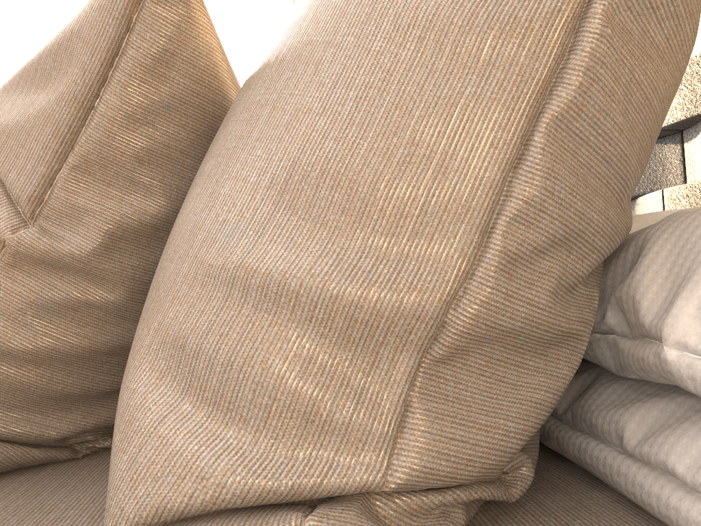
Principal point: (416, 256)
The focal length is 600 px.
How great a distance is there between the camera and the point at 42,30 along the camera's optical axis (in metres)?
2.93

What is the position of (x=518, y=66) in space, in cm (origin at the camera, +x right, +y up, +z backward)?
(5, 10, -30)

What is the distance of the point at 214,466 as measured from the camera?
0.28 m

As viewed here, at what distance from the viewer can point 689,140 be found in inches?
40.0

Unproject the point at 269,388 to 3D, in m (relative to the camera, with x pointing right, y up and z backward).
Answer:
(-0.07, -0.06, -0.29)

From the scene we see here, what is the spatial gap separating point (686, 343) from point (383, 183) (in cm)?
17

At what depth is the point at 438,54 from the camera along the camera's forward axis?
0.31m

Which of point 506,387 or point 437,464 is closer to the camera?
point 437,464

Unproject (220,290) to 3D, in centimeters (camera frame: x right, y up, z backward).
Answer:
(-10, -2, -31)

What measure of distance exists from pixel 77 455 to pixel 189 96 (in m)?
0.34

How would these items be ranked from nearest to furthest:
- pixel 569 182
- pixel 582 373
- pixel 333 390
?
pixel 333 390, pixel 569 182, pixel 582 373

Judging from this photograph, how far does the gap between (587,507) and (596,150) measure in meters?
0.21

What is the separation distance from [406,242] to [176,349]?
0.13m

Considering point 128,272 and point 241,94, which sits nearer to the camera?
point 241,94

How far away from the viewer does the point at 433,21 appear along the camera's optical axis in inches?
12.2

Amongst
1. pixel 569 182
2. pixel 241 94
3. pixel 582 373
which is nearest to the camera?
pixel 569 182

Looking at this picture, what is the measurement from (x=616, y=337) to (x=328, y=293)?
0.20 m

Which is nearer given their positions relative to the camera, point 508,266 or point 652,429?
point 508,266

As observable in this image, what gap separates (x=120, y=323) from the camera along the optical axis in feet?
1.67

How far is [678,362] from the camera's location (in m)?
0.30

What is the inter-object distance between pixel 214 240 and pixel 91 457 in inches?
13.6

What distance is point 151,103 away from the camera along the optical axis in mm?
449

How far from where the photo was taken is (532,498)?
0.37 meters
